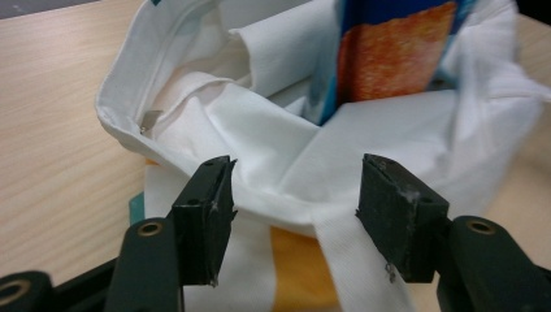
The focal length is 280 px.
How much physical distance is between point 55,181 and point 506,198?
31.4cm

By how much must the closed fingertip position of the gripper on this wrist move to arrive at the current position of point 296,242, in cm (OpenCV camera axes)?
(0.3, 4.4, 5.2)

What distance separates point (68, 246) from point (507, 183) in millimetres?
301

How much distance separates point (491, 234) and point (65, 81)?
30.5 cm

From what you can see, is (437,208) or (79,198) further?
(79,198)

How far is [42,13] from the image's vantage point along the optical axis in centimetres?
30.8

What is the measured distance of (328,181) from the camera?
16.2 cm

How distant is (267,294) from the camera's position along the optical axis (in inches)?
5.50

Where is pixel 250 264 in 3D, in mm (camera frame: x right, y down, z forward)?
(-13, 59, 152)

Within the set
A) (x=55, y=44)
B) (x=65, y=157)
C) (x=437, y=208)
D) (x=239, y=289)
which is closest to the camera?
(x=437, y=208)

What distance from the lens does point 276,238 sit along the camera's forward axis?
0.165m

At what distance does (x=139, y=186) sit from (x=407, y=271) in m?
0.166

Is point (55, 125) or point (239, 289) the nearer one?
point (239, 289)

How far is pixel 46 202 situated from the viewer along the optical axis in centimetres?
17.2

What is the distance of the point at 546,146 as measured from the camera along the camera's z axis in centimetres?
24.8

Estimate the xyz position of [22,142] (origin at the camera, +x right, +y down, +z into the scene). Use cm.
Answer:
(-17.9, -0.9, 19.9)

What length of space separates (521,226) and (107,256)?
26.4 centimetres

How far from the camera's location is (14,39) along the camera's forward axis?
27.5cm

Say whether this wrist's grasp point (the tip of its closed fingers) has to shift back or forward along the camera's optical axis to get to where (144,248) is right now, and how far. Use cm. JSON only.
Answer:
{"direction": "back", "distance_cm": 5.1}

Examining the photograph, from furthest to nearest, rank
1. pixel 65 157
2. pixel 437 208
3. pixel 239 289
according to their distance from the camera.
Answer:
pixel 65 157 > pixel 239 289 > pixel 437 208

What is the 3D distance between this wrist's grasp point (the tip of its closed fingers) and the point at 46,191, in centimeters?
16.8

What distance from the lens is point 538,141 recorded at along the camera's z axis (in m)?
0.252

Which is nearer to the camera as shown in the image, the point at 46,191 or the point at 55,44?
the point at 46,191

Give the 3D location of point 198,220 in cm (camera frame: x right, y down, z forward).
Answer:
(-1.9, 1.7, 7.2)

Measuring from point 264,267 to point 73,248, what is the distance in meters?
0.107

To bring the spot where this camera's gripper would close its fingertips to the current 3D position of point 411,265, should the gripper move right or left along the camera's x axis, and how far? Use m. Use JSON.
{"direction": "right", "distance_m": 0.026}

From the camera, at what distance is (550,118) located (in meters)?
0.274
